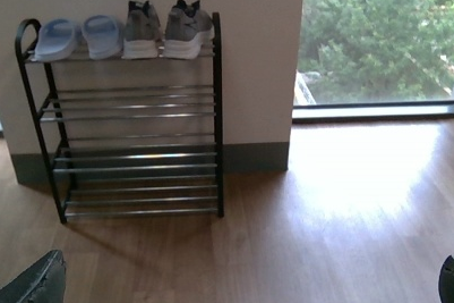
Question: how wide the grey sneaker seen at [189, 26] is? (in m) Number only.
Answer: 0.122

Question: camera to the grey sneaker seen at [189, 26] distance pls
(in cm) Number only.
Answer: 111.1

